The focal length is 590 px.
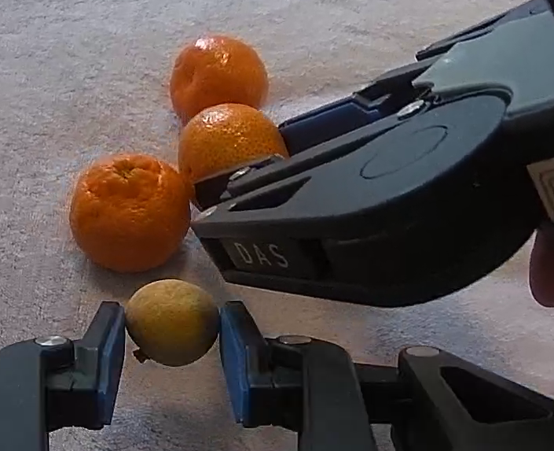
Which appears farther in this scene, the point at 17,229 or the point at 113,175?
the point at 17,229

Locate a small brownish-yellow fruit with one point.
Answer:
(174,338)

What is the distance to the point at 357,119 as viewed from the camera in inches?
7.84

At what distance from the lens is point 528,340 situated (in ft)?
0.792

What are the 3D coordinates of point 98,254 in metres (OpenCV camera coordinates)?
(-0.065, 0.011, 0.207)

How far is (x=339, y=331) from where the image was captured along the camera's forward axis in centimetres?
23.0

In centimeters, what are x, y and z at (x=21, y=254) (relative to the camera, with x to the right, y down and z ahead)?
(-10.2, 1.3, 22.1)

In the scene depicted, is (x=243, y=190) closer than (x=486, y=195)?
No

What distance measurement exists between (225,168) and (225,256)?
0.072 meters

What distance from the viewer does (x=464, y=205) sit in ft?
0.299

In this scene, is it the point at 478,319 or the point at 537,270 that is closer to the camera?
the point at 537,270

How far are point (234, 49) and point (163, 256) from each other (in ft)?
0.350

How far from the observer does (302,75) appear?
12.29 inches

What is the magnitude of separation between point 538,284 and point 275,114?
7.14 inches

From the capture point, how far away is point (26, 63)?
0.285 m

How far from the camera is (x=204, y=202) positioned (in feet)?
0.676

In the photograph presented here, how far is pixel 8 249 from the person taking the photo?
0.221 m

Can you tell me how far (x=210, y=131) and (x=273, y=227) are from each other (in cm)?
11.4
